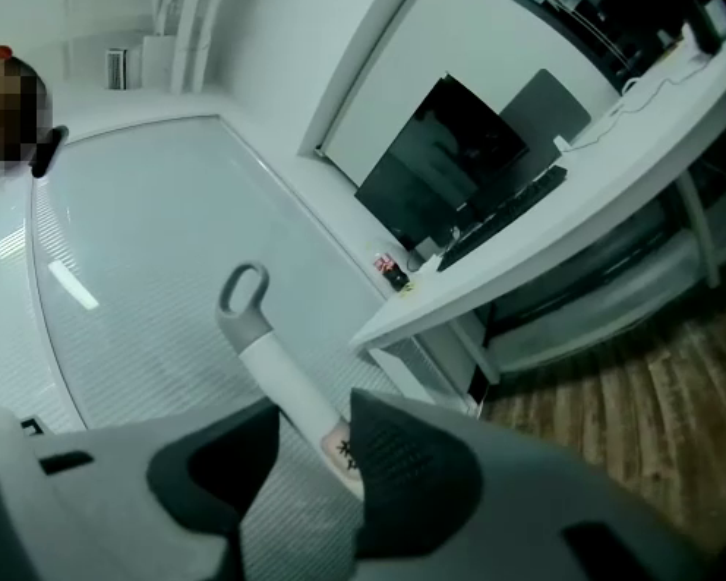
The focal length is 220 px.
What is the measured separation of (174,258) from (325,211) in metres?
0.728

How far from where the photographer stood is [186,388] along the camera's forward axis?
45.7cm

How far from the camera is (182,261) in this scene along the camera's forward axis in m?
0.594

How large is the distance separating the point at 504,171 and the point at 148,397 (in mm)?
1251

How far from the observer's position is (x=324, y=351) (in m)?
0.769

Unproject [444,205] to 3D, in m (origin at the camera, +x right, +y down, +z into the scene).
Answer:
(0.313, -0.316, 0.804)

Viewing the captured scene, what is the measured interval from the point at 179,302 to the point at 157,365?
205 millimetres

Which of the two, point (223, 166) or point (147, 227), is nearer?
point (147, 227)

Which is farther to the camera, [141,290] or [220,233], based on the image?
[220,233]

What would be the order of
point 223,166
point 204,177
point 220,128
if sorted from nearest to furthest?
point 204,177, point 223,166, point 220,128

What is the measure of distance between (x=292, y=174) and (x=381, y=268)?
71.7cm

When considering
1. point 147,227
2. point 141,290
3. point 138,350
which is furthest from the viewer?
point 147,227

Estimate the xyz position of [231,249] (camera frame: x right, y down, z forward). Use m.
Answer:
(-0.486, -0.156, 0.728)

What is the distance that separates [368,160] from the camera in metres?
1.145

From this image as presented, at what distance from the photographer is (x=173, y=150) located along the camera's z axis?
736mm

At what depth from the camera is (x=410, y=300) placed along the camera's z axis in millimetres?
672

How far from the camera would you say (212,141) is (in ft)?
2.975

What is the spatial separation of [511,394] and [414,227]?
34.92 inches

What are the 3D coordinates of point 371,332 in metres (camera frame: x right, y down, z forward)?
(0.027, 0.134, 0.696)

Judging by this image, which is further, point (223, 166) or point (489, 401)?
point (489, 401)

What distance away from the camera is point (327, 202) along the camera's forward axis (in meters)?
1.115

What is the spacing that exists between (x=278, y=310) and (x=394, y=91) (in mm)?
1162

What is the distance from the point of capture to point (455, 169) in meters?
0.710
